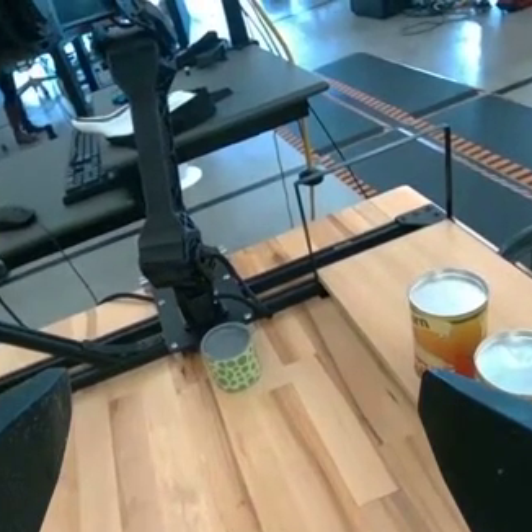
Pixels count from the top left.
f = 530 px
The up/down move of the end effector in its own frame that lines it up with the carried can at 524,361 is 13.2 centimeters down.
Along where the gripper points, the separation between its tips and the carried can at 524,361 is 26.4 centimeters.
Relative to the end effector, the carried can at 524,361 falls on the right.
